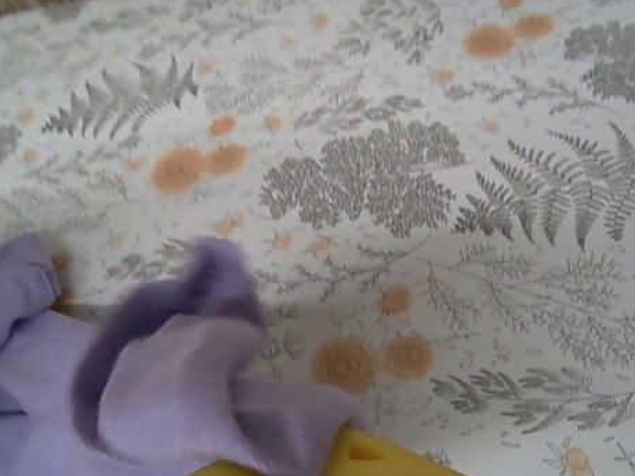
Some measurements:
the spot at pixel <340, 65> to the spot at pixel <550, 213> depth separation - 11.2 cm
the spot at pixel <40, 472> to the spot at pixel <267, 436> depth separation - 22.6 cm
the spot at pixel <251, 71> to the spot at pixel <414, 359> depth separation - 16.5 cm
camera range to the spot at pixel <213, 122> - 46.8 cm
